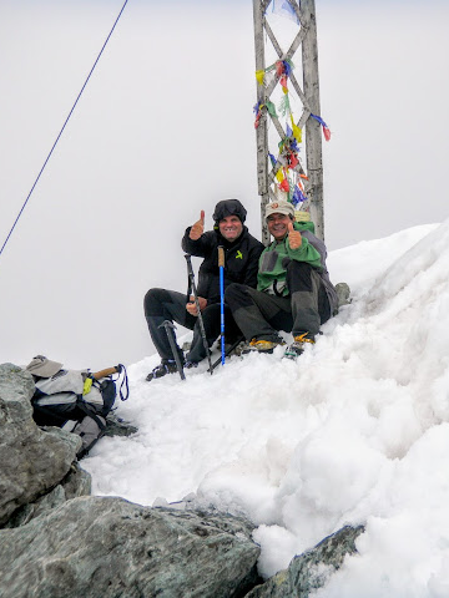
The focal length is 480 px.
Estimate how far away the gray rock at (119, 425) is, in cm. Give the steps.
Edge pixels: (105, 428), (137, 428)
Actual span ≈ 27.6 cm
Apparent span = 137 − 105 = 32 px
Distance from the camera = focal length × actual span / apparent span = 480 × 27.6 / 32 = 414.0 cm
